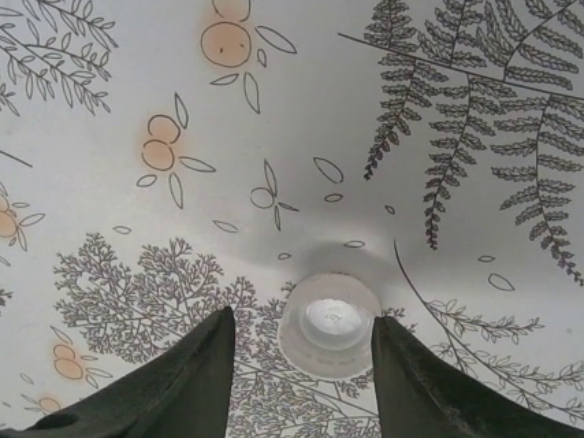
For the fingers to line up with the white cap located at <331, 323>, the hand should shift 0.9 centimeters right.
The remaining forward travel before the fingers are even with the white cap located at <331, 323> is 1.1 centimeters.
